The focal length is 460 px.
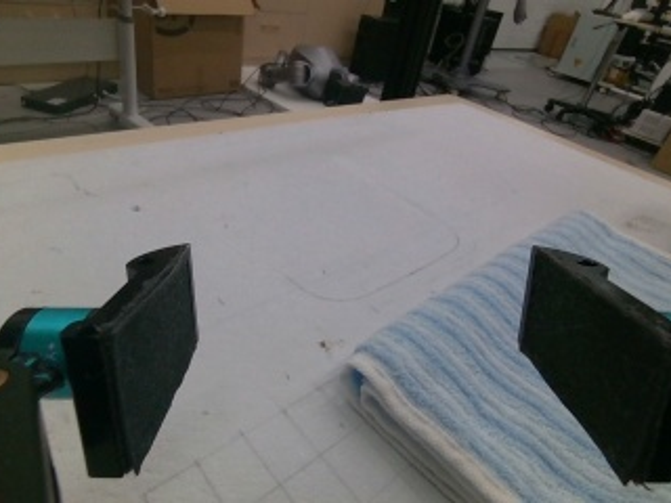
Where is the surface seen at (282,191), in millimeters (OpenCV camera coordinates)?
(-40, -45, 340)

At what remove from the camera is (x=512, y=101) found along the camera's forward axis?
3417 mm

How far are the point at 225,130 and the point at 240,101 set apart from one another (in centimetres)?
209.9

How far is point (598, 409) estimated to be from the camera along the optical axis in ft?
0.26

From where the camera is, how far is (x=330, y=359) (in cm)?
21.4

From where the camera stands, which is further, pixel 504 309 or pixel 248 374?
pixel 504 309

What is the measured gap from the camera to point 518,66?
4.23 m

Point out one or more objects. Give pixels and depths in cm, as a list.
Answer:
- towel (500, 355): 23.6 cm

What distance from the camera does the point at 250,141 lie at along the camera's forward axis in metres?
0.41

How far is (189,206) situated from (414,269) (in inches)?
5.99

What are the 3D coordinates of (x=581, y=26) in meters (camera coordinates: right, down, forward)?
(2.058, -1.887, 3.878)

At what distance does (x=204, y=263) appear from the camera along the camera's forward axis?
0.25m

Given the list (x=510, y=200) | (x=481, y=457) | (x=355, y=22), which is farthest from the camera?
(x=355, y=22)

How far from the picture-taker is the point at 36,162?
30.8cm

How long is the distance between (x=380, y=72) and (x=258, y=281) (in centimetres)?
277.0

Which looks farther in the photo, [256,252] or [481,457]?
[256,252]

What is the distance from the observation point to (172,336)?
84 mm

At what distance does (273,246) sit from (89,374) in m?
0.22
